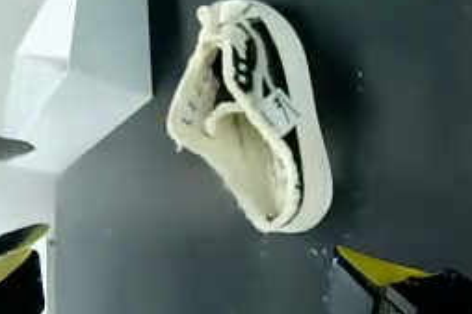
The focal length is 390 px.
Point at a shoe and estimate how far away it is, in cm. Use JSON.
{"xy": [242, 106], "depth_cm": 30.8}
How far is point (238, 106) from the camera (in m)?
0.331
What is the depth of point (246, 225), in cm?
39.1
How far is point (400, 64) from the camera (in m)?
0.295
